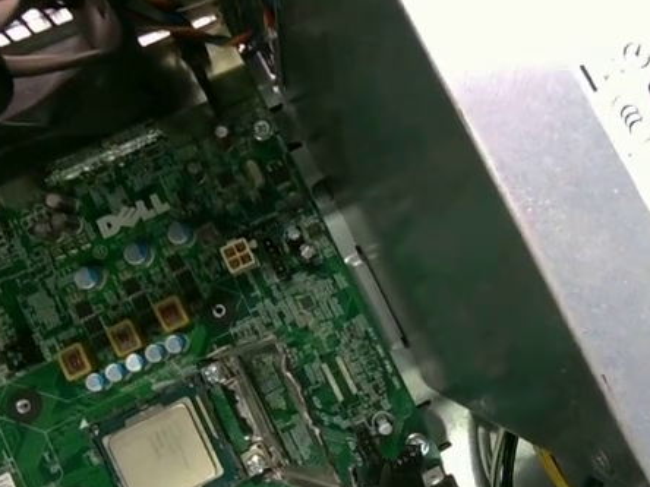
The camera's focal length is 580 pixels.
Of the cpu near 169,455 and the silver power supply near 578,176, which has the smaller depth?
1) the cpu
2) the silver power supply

2

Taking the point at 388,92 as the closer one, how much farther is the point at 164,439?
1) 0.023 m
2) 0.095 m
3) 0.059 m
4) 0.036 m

2

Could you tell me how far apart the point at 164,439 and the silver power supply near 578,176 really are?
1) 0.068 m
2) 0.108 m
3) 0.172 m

3

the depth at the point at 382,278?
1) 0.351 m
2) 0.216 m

2

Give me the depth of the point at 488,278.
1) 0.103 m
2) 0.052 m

1

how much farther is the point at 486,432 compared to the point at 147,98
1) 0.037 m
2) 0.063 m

2

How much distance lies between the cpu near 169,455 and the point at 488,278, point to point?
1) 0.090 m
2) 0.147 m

2

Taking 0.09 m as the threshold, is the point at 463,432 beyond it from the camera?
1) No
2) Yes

2

